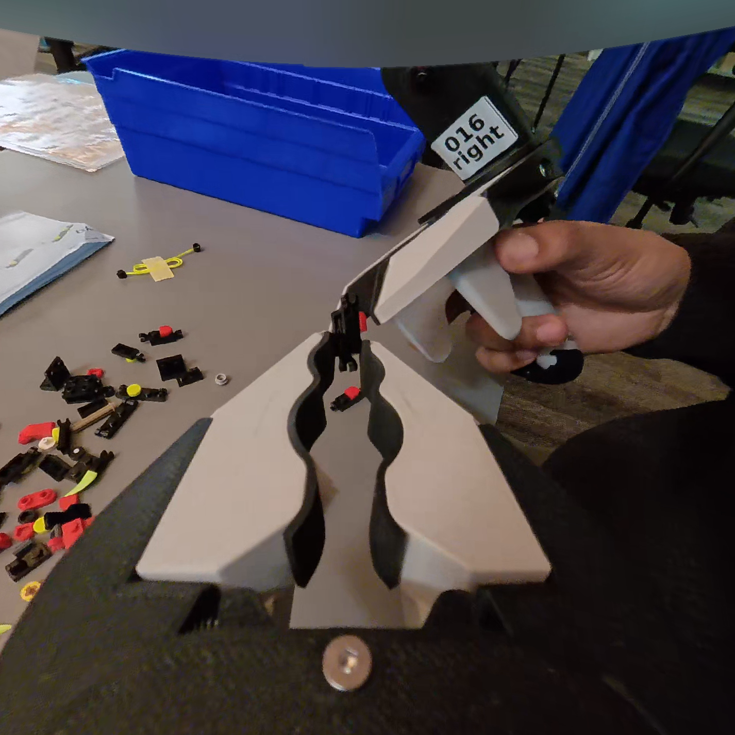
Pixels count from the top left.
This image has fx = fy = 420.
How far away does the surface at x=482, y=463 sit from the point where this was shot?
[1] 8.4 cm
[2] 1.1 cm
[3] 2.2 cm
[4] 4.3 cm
1
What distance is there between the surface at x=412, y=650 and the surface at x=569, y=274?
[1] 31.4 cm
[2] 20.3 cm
2
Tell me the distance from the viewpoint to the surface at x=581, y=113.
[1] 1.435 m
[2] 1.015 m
1
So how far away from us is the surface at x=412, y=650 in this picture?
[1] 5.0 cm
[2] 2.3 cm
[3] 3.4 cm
1
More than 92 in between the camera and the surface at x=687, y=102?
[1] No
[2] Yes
2
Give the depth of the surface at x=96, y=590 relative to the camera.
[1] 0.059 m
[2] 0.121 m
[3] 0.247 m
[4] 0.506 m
1
